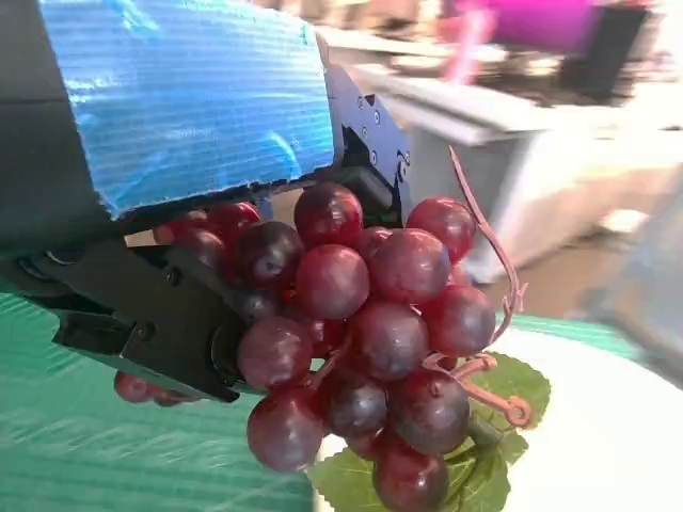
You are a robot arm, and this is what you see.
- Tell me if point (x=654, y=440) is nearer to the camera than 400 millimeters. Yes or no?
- yes
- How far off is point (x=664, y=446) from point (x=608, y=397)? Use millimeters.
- About 40 millimeters.
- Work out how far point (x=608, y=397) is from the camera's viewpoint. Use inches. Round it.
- It's roughly 12 inches from the lens.
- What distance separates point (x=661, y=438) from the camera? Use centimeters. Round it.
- That's 27 centimeters.
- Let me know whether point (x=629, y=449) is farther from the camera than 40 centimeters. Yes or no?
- no
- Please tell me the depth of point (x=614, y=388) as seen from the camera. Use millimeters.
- Looks like 299 millimeters.
